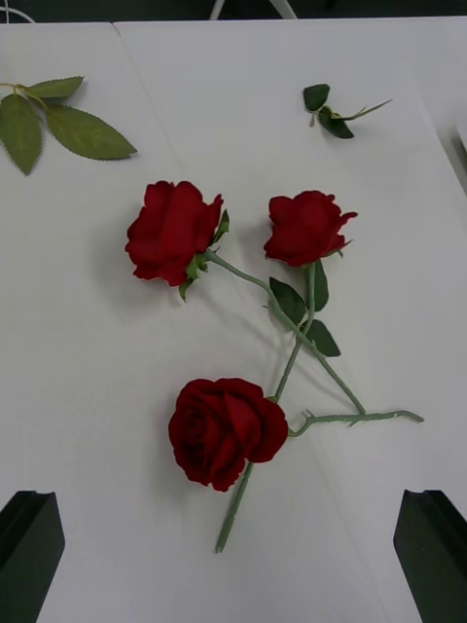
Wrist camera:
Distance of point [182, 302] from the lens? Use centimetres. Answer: That's 34.8 centimetres.
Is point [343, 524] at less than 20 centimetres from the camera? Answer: No
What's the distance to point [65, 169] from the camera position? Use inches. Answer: About 12.8 inches.
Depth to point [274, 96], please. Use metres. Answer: Approximately 0.448 metres.
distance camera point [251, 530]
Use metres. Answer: I'd say 0.334 metres.
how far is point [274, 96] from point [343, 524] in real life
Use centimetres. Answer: 47.5 centimetres or so.
